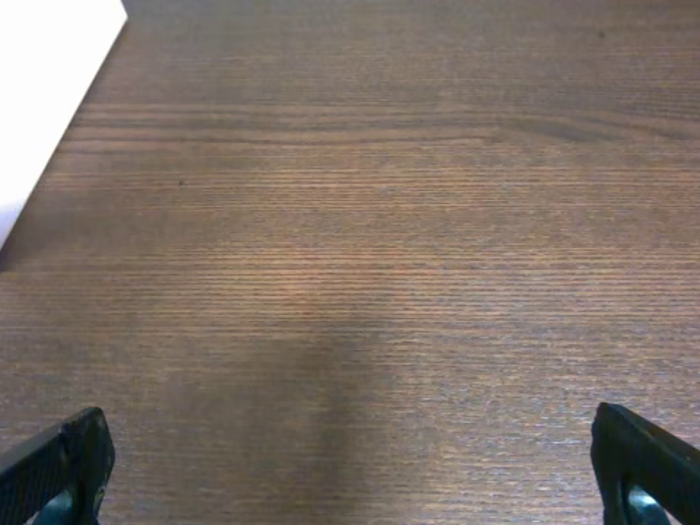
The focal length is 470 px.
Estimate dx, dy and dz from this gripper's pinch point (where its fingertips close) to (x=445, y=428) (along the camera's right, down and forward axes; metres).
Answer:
(0.038, 0.026, 0.080)

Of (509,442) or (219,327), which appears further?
(219,327)

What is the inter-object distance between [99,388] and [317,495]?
9.3cm

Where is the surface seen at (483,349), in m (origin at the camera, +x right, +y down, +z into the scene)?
(0.053, 0.035, 0.190)

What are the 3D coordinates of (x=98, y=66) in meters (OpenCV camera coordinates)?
(-0.146, -0.114, 0.268)

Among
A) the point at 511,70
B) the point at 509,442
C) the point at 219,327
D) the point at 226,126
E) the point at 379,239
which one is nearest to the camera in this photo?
the point at 509,442

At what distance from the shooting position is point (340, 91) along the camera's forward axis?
0.262 m

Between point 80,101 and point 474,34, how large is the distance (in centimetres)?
23.1

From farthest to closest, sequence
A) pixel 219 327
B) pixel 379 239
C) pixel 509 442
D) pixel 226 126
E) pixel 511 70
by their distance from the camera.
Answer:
1. pixel 511 70
2. pixel 226 126
3. pixel 379 239
4. pixel 219 327
5. pixel 509 442

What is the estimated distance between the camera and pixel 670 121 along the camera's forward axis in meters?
0.251

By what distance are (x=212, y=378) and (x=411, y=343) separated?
8.0cm

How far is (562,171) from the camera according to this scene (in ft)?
0.769

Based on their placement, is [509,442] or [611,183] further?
[611,183]

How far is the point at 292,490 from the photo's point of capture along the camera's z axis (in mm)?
164

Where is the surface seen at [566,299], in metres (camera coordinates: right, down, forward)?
(0.091, 0.016, 0.200)

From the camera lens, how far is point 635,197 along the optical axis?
0.226 m

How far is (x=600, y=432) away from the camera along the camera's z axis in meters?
0.087

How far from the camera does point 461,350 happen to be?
18.9 cm

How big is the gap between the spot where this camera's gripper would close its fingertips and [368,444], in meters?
0.084

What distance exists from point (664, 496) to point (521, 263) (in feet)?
0.484

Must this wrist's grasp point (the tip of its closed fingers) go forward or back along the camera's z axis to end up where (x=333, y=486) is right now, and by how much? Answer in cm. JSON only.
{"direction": "forward", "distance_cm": 7.0}

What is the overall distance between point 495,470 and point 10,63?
260 millimetres

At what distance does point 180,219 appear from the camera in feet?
0.720

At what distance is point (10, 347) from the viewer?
18.9 centimetres

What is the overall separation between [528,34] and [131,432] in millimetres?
298

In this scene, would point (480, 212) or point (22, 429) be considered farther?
point (480, 212)

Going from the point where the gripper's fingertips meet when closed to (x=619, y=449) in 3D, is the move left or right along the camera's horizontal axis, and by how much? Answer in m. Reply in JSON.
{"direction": "right", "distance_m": 0.048}
